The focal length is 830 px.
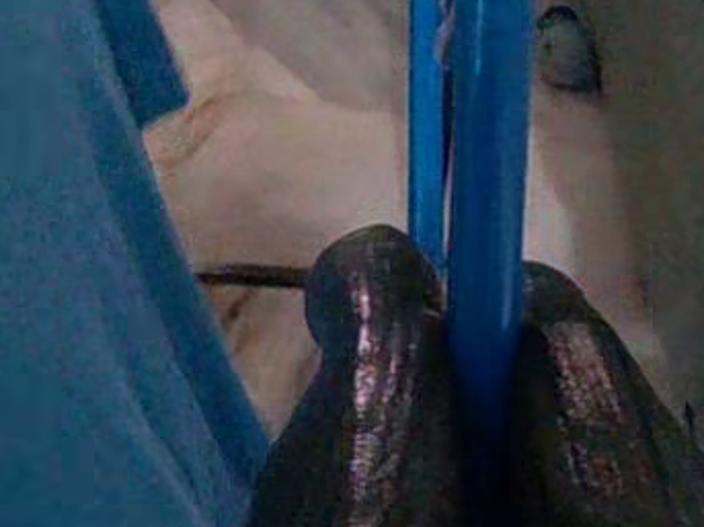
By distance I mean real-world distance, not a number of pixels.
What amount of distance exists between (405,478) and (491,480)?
0.02 meters

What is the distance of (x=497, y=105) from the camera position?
0.07m

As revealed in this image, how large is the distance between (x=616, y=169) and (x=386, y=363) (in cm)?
105.9

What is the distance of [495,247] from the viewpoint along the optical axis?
0.233 ft

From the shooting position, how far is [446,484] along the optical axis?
0.208 feet

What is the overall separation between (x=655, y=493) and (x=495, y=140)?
30mm

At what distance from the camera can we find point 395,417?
0.07m

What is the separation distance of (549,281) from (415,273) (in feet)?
0.04

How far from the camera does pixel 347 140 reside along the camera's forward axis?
3.519ft

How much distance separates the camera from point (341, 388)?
0.07 metres

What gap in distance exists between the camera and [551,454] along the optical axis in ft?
0.21

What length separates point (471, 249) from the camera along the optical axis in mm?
71

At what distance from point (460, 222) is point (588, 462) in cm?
2.2

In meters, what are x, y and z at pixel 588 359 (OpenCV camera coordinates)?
(0.020, 0.008, 0.070)

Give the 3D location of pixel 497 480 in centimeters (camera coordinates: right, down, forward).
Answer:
(1.3, 2.0, 7.5)

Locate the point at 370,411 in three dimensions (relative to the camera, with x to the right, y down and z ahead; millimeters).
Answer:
(1, 12, 66)

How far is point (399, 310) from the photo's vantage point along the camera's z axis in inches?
2.98
